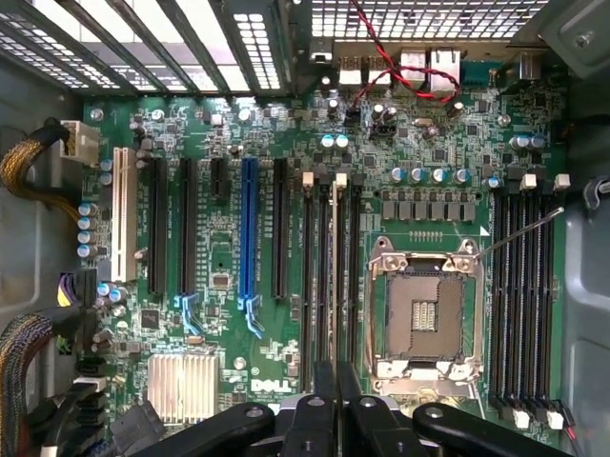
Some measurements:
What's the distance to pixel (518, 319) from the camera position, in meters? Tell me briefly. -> Pixel (518, 319) sits 0.24 meters from the camera.
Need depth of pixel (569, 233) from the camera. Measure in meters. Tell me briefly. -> Along the camera's viewing axis, pixel (569, 233) is 0.24 meters out.
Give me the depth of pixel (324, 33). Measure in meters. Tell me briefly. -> The range from the camera to pixel (324, 33) is 0.21 meters.
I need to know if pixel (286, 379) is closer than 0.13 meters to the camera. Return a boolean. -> False
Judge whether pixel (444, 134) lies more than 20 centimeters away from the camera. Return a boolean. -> True
